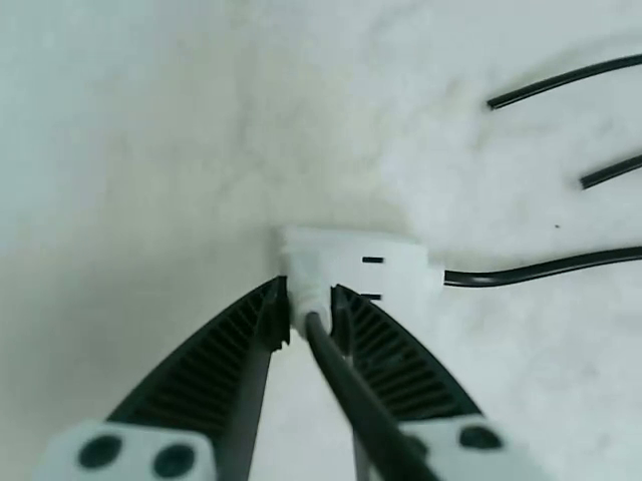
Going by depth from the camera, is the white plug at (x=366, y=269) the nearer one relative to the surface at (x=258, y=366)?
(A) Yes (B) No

(B)

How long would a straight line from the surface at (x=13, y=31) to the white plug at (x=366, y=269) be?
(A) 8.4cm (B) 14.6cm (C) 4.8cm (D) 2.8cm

(B)

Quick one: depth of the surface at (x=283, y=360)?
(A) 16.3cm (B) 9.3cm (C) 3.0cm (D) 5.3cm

(A)

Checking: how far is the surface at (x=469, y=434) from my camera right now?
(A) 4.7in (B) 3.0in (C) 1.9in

(B)

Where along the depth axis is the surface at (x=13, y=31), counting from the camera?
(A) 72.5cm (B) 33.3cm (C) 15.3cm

(C)

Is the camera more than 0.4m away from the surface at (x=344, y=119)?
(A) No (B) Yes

(A)

